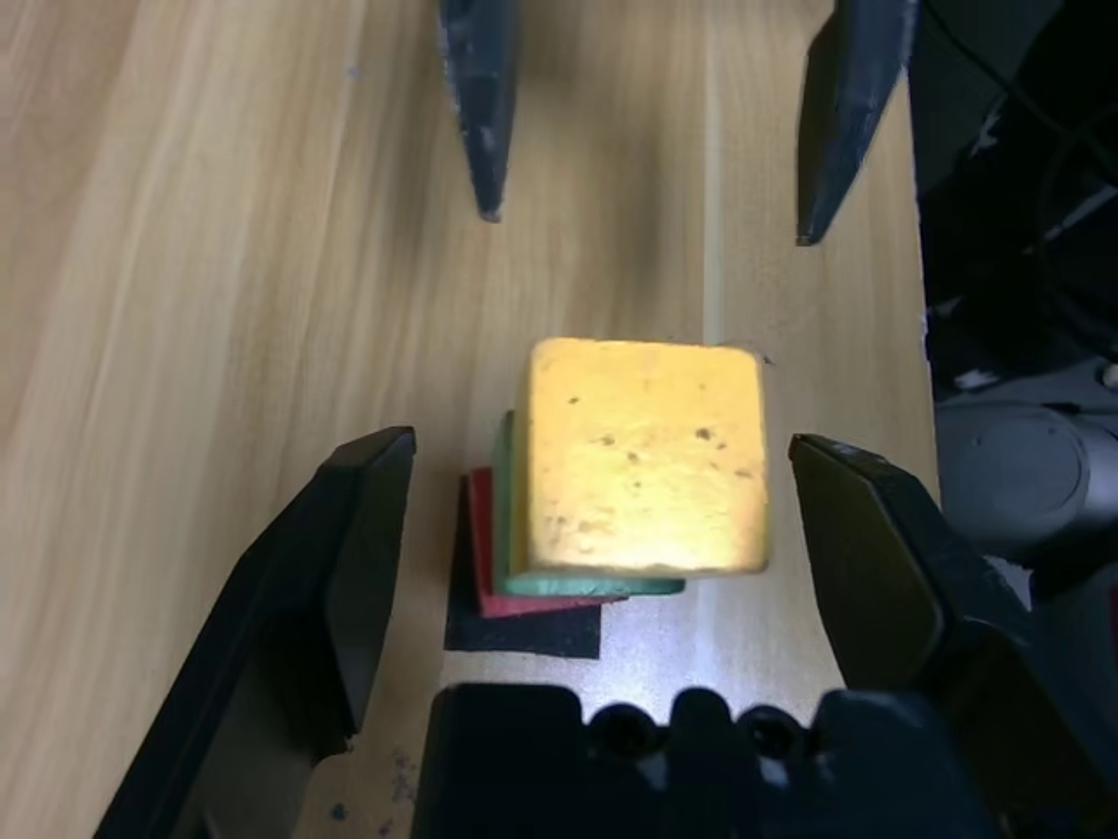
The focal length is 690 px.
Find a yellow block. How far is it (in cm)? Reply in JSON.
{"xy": [638, 446], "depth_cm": 10.4}
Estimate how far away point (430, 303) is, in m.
0.243
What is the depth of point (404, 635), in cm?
21.5
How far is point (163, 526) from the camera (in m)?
0.213
